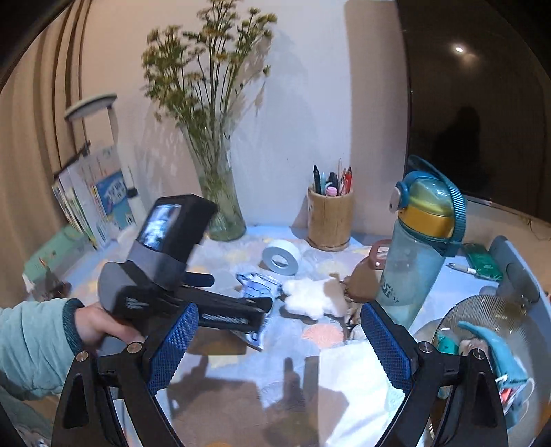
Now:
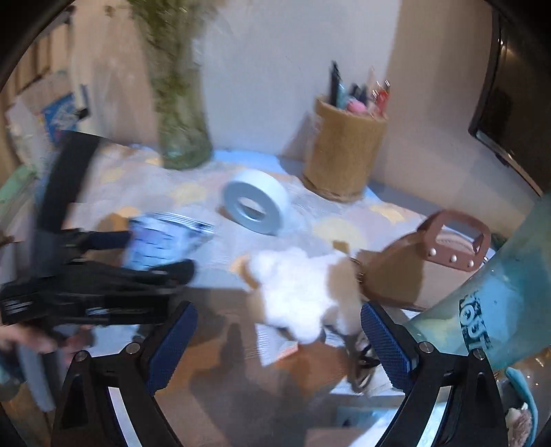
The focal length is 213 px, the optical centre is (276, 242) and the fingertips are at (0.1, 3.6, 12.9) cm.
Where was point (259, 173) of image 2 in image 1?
[282, 240]
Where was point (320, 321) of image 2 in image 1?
[323, 309]
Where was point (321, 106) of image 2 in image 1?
[311, 193]
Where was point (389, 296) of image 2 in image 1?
[362, 297]
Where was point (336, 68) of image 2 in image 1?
[316, 169]
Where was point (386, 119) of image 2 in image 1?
[351, 192]
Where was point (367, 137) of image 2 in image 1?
[341, 208]
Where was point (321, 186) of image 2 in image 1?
[319, 243]
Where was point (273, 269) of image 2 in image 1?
[295, 287]
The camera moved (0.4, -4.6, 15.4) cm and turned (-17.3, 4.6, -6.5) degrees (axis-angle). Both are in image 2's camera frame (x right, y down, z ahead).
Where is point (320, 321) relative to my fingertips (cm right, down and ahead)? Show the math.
In image 1: (323, 309)
Lens distortion: small
Corrected for the turn = (323, 309) rotated by (17.3, -4.6, 6.5) degrees = (300, 246)
Disparity in y = 246 − 321 = -75 px
Pixels from centre = 246 − 242 = 4 px
Depth = (focal length × move down − pixels from centre × move ahead) ÷ disparity = (213 × (-4.6) − 4 × 15.4) ÷ (-75) = (-979.8 − 61.6) ÷ (-75) = -1041.4 ÷ (-75) = 13.9 cm
Right of the camera ≈ 3.0 cm
Down from the camera ≈ 5.5 cm
From the fingertips = (right, down, depth) − fingertips = (3.0, 5.5, 13.9) − (0.1, 3.6, 12.9) = (2.9, 1.9, 1.0) cm
Between the fingers? no
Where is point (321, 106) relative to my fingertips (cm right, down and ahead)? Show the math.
In image 1: (311, 193)
Lens distortion: too large to triangulate
Estimated depth ≈ 18.9 cm
Right of the camera ≈ 4.8 cm
Down from the camera ≈ -14.6 cm
From the fingertips = (right, down, depth) − fingertips = (4.8, -14.6, 18.9) − (0.1, 3.6, 12.9) = (4.7, -18.2, 6.0) cm
Between the fingers? no
